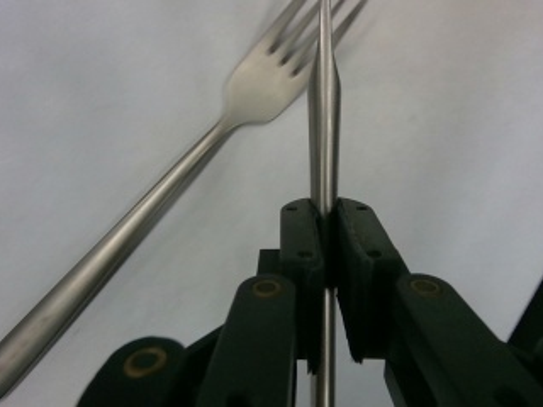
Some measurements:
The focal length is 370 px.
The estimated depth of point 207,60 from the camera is 5.4 inches.
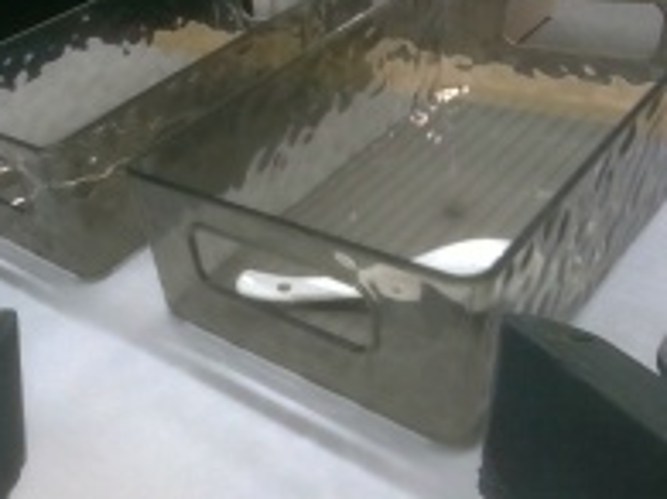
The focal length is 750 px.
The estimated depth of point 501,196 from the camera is 15.2 inches.
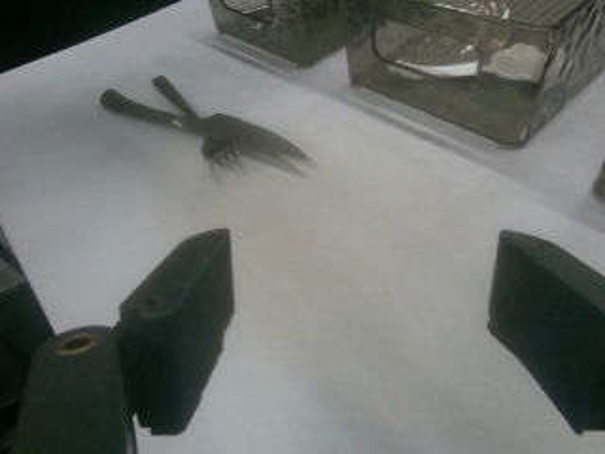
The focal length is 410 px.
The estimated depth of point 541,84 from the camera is 8.6 inches.
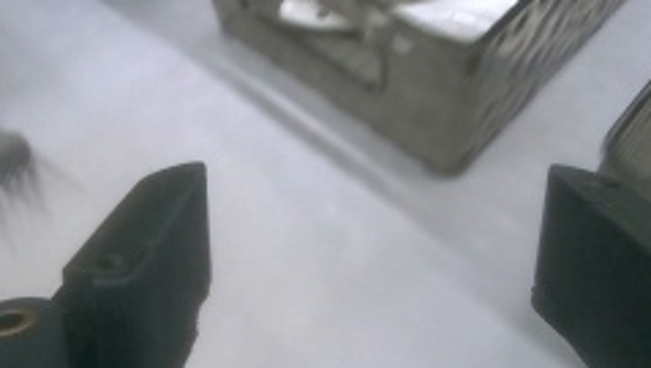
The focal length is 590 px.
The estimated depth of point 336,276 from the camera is 8.9 inches.
